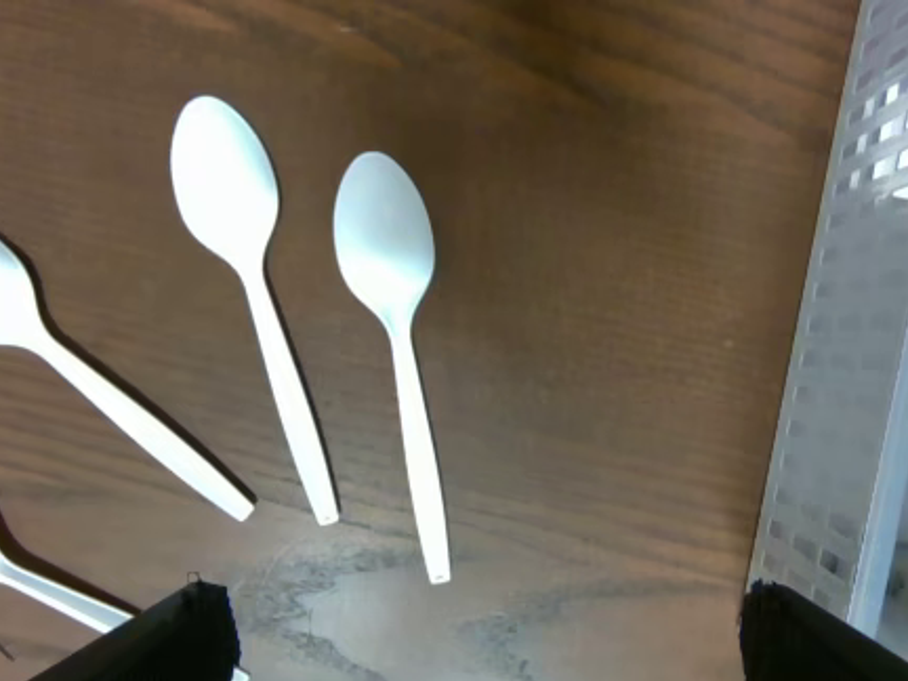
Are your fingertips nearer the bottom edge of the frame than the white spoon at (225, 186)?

Yes.

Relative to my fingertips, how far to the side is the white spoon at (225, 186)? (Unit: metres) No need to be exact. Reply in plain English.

Relative to the jaws, the side-to-side position of the white spoon at (225, 186) is 0.10 m left.

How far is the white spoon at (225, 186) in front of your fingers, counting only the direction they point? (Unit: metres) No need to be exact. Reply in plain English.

The approach-axis offset between the TCP and the white spoon at (225, 186) is 0.19 m.

